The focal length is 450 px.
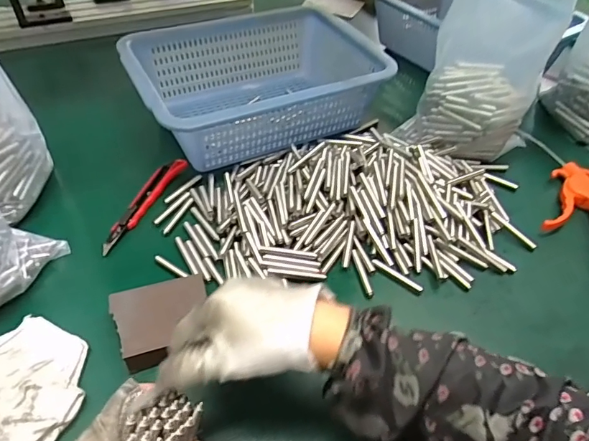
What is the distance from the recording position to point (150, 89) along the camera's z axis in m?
0.53

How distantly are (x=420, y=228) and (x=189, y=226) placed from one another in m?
0.25

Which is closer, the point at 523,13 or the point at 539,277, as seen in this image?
the point at 539,277

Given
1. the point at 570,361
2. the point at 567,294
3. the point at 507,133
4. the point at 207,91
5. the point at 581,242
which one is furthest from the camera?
the point at 207,91

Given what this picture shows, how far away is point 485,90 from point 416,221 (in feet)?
0.65

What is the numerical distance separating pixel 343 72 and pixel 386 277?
345mm

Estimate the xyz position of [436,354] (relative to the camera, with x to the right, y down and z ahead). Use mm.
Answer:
(88, 83, 269)

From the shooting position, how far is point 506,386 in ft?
0.84

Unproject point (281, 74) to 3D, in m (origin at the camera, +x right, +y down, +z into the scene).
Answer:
(-0.020, -0.231, 0.740)

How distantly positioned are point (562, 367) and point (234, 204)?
364 millimetres

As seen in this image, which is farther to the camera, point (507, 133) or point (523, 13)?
point (507, 133)

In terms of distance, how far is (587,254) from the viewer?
0.49 metres

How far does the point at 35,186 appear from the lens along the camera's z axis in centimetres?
51.1

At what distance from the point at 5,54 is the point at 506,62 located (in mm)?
779

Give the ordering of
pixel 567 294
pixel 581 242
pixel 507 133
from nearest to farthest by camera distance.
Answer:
pixel 567 294, pixel 581 242, pixel 507 133

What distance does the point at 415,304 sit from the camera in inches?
17.23

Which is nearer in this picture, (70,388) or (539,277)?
(70,388)

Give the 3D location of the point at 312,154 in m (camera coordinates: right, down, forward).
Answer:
(0.023, -0.080, 0.556)

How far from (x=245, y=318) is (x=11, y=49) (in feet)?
2.46

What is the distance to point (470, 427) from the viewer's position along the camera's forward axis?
25.2 centimetres

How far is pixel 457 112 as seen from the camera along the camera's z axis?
0.54 metres

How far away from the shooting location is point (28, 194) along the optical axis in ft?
1.65

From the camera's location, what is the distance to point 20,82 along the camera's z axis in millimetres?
815
